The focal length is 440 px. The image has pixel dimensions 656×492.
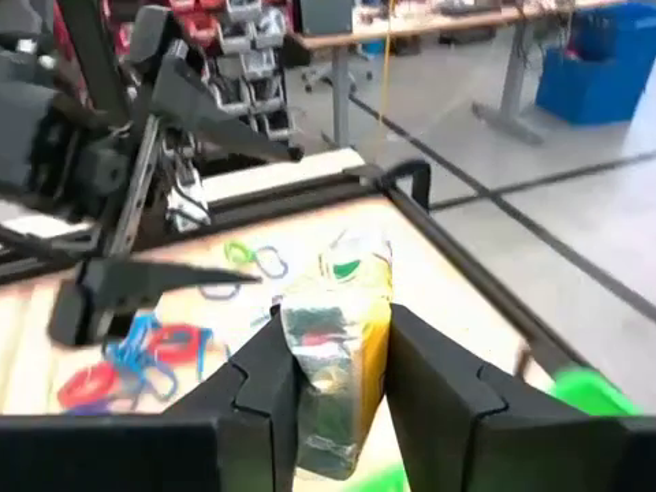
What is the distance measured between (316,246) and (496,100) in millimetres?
3321

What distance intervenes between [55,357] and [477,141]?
2.887 meters

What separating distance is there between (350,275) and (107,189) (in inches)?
6.87

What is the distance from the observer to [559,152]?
275.6cm

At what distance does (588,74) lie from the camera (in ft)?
9.223

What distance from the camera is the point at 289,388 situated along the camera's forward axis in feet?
0.234

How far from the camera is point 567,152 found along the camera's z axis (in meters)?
2.749

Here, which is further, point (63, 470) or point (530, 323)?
point (530, 323)

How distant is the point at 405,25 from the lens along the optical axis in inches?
87.09

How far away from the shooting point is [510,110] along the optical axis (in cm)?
300.9

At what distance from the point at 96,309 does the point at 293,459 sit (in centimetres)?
16.9

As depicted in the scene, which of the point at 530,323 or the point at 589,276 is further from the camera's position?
the point at 589,276

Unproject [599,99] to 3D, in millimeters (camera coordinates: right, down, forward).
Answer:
(1710, -930, 2899)

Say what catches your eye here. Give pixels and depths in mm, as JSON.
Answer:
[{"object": "yellow rectangular packet", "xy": [338, 358], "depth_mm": 80}]

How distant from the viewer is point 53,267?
0.591 m

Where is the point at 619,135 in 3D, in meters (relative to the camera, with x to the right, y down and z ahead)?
(1.829, -0.693, 2.891)

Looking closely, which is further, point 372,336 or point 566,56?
point 566,56

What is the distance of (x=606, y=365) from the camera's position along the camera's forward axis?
1512mm
